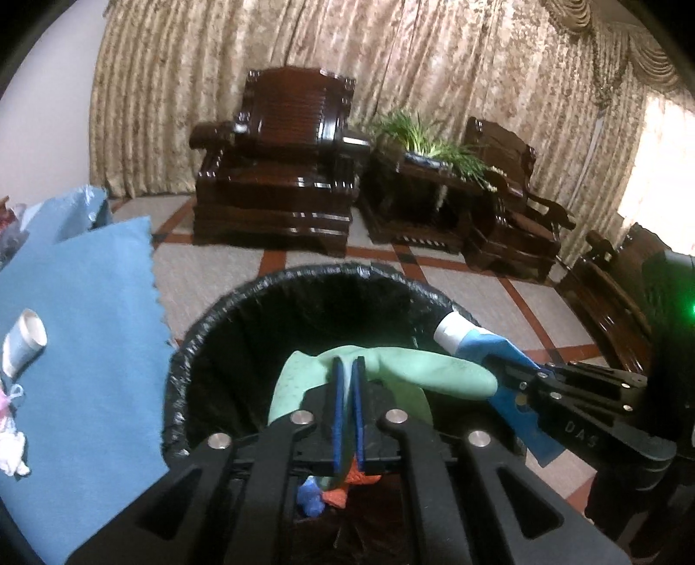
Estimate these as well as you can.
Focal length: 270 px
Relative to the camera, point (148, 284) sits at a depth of 29 centimeters.
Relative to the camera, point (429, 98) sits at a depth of 146 centimeters.
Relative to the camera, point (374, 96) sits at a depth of 143 centimeters.
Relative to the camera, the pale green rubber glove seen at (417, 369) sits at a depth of 13 centimeters.
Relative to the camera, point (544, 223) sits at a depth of 157 centimeters.
